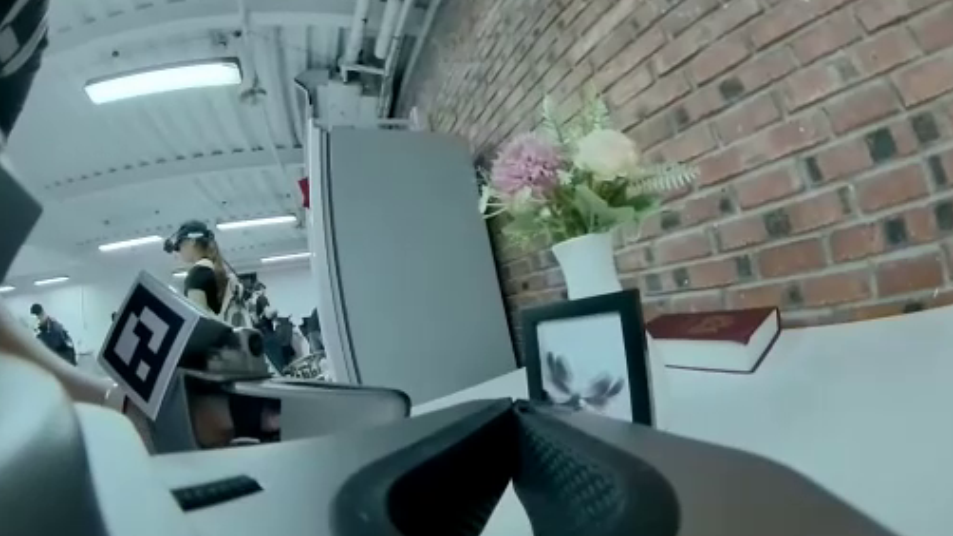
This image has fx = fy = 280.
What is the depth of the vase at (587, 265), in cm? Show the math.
True span ≈ 4.7 cm
Endpoints: (563, 271), (613, 260)
Span in pixels = sqrt((613 - 563)^2 + (271 - 260)^2) = 51 px
Depth = focal length * true span / span in pixels = 280 * 4.7 / 51 = 25.8 cm
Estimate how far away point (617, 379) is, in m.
0.205
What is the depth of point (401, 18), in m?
1.323
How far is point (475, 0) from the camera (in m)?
1.008
